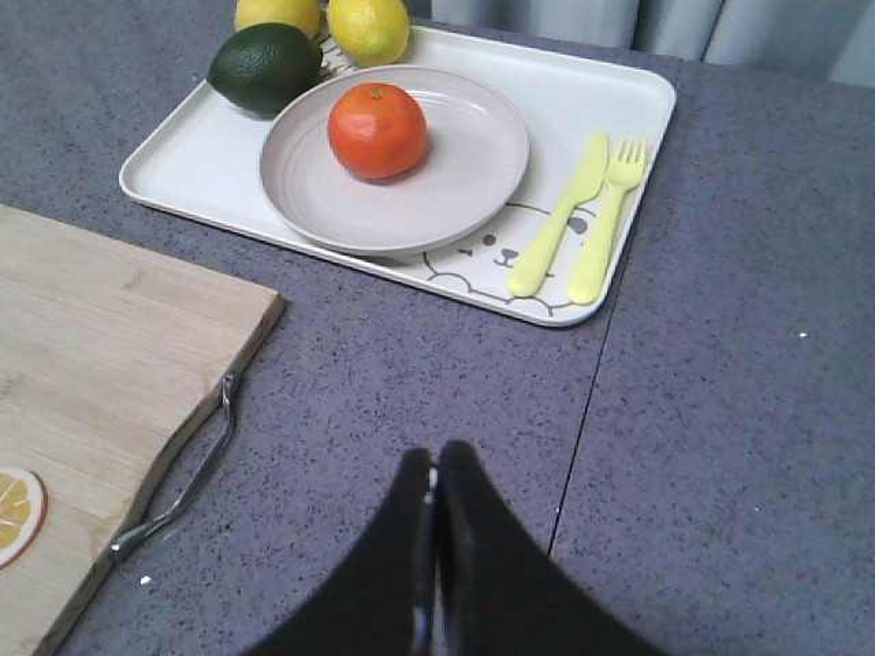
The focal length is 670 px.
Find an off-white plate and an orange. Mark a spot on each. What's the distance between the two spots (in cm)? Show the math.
Off-white plate: at (465, 172), depth ≈ 50.8 cm
Orange: at (376, 131), depth ≈ 46.4 cm
Difference across the image ≈ 6.6 cm
Depth difference = 50.8 - 46.4 = 4.4 cm
Distance = √(difference across the image² + depth difference²) = √(6.6² + 4.4²) = 7.9 cm
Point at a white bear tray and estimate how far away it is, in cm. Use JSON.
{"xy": [602, 110], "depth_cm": 53.9}
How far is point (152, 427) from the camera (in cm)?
38.4
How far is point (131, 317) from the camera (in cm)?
43.2
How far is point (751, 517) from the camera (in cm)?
35.0
